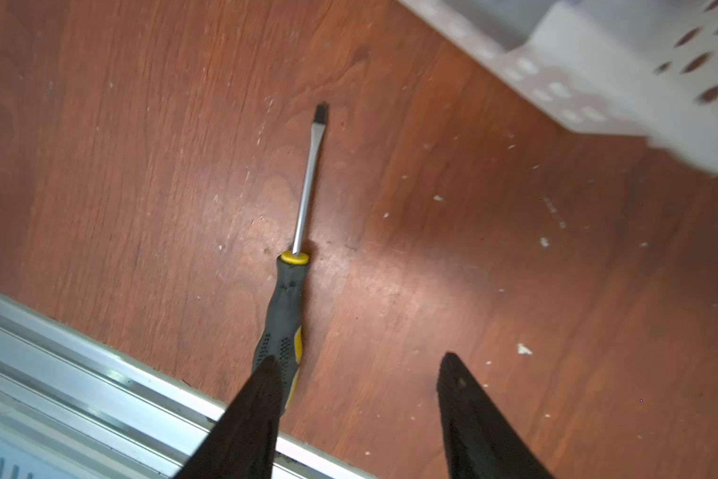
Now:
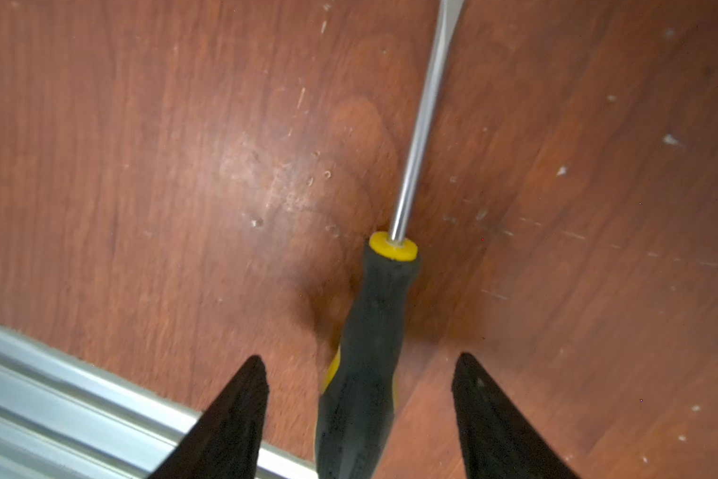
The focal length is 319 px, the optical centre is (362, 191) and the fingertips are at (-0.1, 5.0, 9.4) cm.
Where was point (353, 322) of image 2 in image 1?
[271, 303]
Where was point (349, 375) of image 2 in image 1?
[267, 334]
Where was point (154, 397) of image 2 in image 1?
[151, 370]
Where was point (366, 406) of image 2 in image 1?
[277, 354]
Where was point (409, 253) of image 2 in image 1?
[303, 260]
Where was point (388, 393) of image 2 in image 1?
[291, 345]
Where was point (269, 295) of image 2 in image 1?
[228, 293]
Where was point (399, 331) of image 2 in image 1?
[295, 306]
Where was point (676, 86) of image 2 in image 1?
[434, 171]
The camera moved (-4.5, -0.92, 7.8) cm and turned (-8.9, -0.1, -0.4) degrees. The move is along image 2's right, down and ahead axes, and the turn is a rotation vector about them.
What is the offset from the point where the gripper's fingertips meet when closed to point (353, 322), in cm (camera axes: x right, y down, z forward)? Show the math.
Same point in image 1: (271, 303)
Lens distortion: small
Without the rotation = (271, 303) rotated by (8.9, 0.1, 0.4) degrees = (275, 249)
Parallax in x = 275 - 353 = -78 px
Pixels from centre = 275 - 362 = -87 px
Depth = (focal length * move right - pixels from centre * move ahead) / parallax = (319 * (-4.5) - (-87) * 7.8) / (-78) = (-1435.5 - (-678.6)) / (-78) = -756.9 / (-78) = 9.7 cm
Right of the camera: about -0.3 cm
Down from the camera: about 3.8 cm
Offset = (right, down, depth) - fingertips = (-0.3, 3.8, 9.7) - (-0.1, 5.0, 9.4) = (-0.2, -1.2, 0.3) cm
If I closed now, would that point be between the fingertips? maybe
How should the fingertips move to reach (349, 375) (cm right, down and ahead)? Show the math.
Same point in image 1: (267, 334)
Lens distortion: small
Without the rotation = (267, 334) rotated by (8.9, 0.1, 0.4) degrees = (272, 277)
Parallax in y = 277 - 375 = -98 px
Pixels from centre = 277 - 191 = 86 px
Depth = (focal length * move down - pixels from centre * move ahead) / parallax = (319 * (-0.92) - 86 * 7.8) / (-98) = (-293.48 - 670.8) / (-98) = -964.28 / (-98) = 9.8 cm
Right of the camera: about -0.4 cm
Down from the camera: about 5.3 cm
Offset = (right, down, depth) - fingertips = (-0.4, 5.3, 9.8) - (-0.1, 5.0, 9.4) = (-0.3, 0.3, 0.4) cm
If I closed now, would that point be between the fingertips? yes
